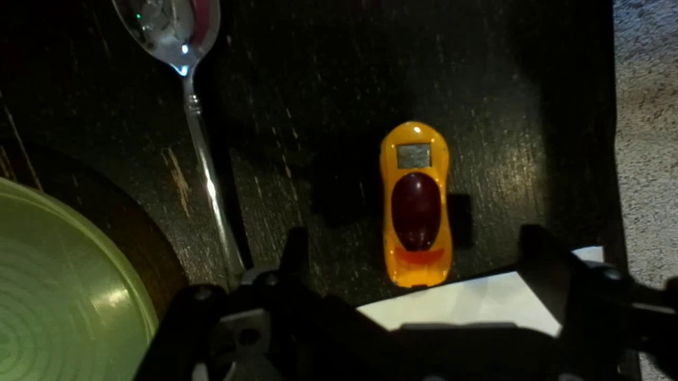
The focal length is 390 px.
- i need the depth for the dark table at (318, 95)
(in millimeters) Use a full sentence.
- From where the picture was taken, the dark table at (318, 95) is about 174 millimeters away.
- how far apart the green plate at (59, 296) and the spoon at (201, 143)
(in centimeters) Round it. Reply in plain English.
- Straight-line distance, the green plate at (59, 296) to the spoon at (201, 143): 11 centimeters.
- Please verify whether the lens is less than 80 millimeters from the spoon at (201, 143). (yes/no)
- No
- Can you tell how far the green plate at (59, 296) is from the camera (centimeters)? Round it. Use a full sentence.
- The range from the camera to the green plate at (59, 296) is 19 centimeters.
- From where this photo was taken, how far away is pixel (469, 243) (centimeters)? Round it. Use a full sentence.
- Pixel (469, 243) has a depth from the camera of 19 centimeters.
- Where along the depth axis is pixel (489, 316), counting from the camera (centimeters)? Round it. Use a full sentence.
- From the lens, pixel (489, 316) is about 20 centimeters away.
